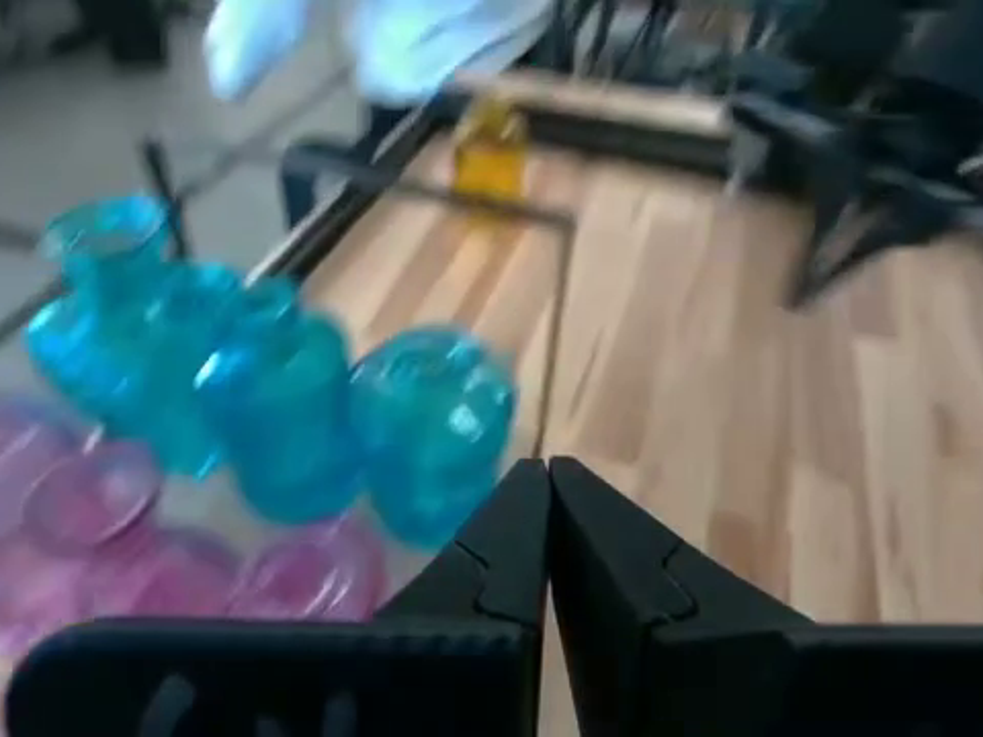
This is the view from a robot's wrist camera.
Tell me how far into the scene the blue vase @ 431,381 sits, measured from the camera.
24.9 centimeters

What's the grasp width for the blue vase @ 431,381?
5.8 centimeters

